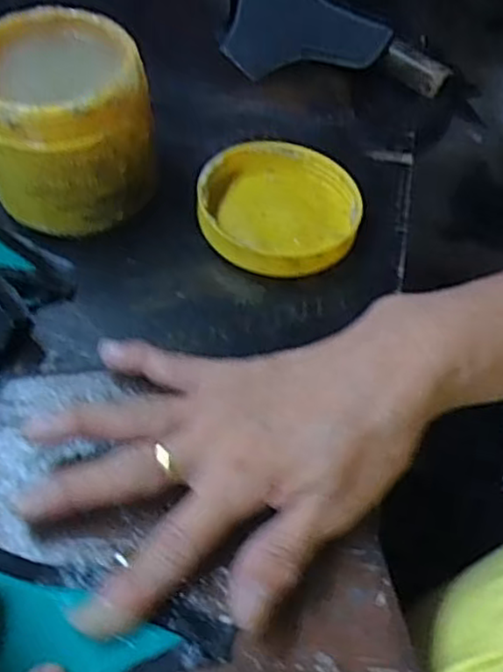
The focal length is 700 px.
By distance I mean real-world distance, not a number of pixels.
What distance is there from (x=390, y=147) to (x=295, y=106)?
75 millimetres

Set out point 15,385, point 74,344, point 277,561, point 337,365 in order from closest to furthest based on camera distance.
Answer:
point 277,561, point 337,365, point 15,385, point 74,344

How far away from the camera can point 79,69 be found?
0.39m

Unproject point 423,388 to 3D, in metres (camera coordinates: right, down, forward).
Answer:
(0.068, 0.021, 0.274)

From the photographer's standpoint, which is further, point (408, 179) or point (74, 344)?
point (408, 179)

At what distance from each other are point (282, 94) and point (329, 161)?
3.75 inches

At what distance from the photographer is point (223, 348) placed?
0.38m

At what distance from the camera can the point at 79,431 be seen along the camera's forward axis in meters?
0.30

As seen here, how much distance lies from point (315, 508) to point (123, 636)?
0.09 metres

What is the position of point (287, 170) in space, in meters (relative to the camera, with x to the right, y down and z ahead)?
(0.023, -0.102, 0.449)

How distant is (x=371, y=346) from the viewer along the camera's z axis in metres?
0.29

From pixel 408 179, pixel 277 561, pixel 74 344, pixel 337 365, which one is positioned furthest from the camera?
pixel 408 179

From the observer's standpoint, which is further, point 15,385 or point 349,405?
point 15,385

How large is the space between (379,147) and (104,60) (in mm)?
181

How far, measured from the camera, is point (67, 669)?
254 mm

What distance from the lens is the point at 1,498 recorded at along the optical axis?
0.992 ft

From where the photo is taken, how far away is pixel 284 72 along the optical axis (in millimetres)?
516

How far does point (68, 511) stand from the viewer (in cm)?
28.3

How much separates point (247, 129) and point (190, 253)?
11.9 centimetres

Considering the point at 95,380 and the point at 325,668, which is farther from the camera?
the point at 95,380

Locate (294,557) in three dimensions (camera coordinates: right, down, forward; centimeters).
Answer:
(1.6, 8.4, 26.2)

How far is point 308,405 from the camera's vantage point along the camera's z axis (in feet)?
0.91

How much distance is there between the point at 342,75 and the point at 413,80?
49 mm
